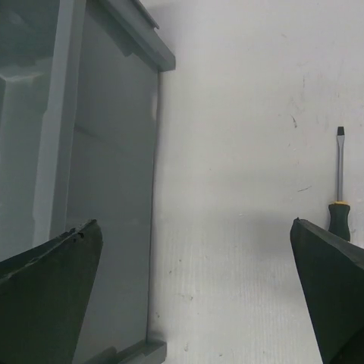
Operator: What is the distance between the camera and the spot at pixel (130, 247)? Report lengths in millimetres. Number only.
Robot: 312
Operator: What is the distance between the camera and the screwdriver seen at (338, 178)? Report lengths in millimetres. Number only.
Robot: 292
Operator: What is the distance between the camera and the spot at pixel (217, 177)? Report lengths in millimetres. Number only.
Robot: 341
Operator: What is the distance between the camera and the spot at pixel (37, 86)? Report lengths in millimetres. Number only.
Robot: 465
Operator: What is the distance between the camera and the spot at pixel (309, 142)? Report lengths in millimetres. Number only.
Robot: 309
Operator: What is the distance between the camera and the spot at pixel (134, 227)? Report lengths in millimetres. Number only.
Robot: 320
